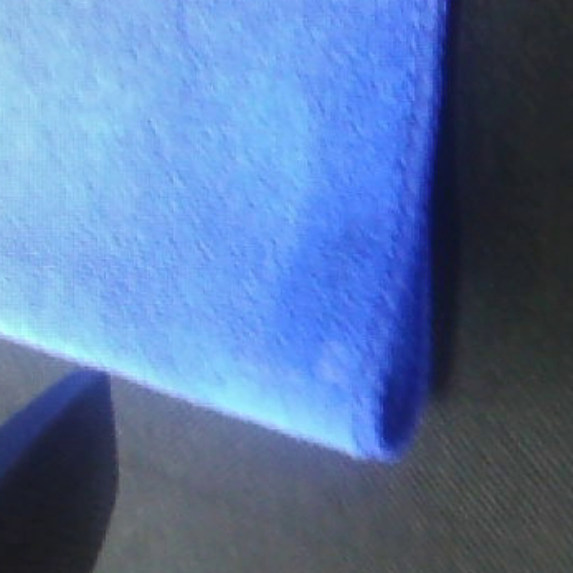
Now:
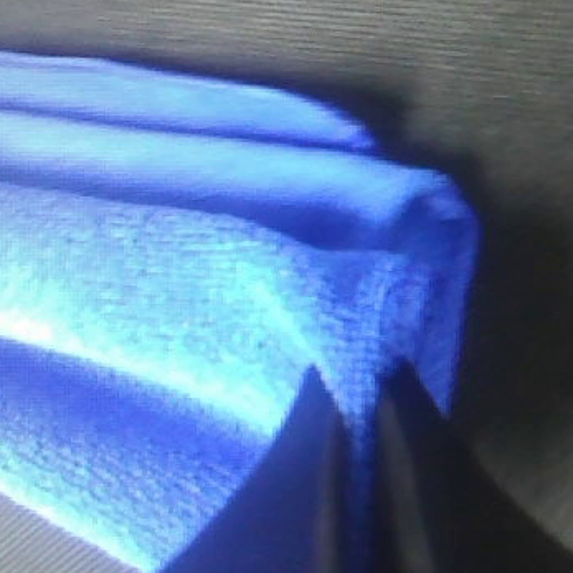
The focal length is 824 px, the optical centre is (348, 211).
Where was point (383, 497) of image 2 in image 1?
on the gripper
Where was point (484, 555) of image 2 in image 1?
on the gripper
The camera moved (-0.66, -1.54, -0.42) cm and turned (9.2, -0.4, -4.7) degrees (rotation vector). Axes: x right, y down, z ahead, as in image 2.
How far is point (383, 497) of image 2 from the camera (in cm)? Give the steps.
Same point in image 1: it moves with the camera, so can't triangulate
Depth by eye: about 9.2 cm
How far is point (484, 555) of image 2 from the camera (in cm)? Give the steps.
Same point in image 1: it moves with the camera, so can't triangulate
Depth by eye: about 7.1 cm
